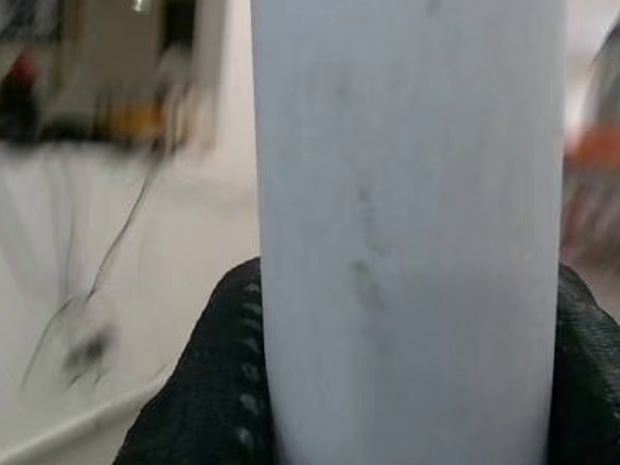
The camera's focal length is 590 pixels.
Query: Quick sanity check: the leg at 404,191 more than 2.3 centimeters out from the camera?
Result: yep
Query: the depth at the spot at 330,426?
Result: 6.2 centimeters
Query: distance from camera to the spot at 311,363?
Result: 6.2 centimeters
Query: How far does the spot at 345,459 lie from the point of view of this shot?
Result: 6.2 centimeters
Query: The spot at 311,363 to the leg at 404,191, how far?
Result: 2.1 centimeters
